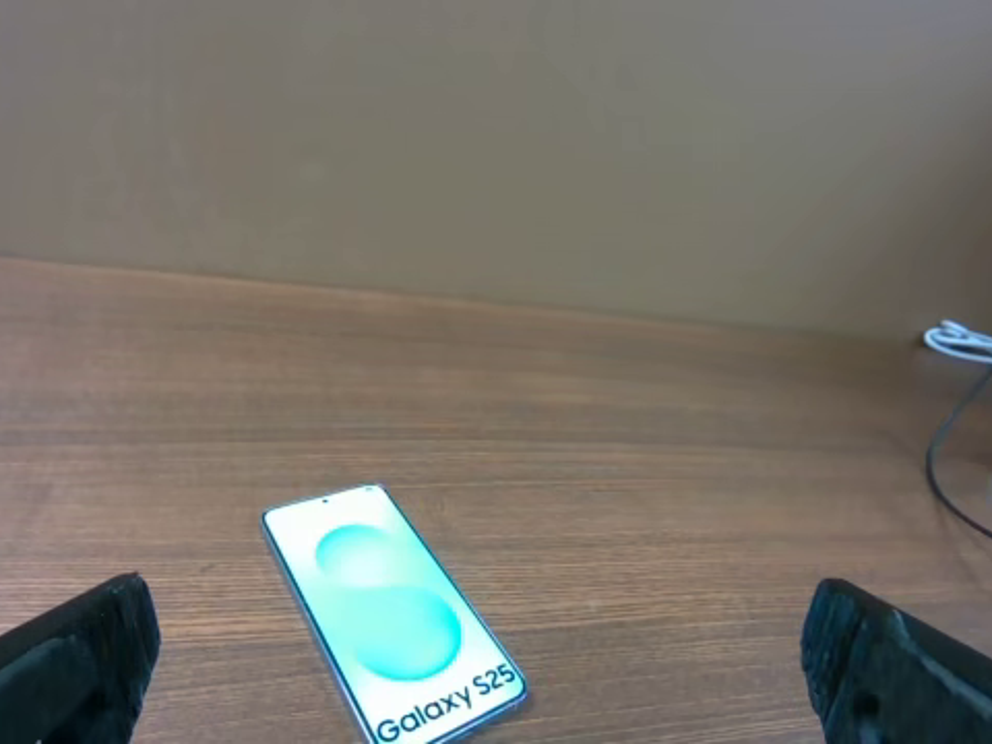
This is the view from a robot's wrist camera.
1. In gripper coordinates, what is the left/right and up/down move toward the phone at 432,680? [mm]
left: 23 mm; down: 164 mm
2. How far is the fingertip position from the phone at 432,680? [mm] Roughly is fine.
206 mm
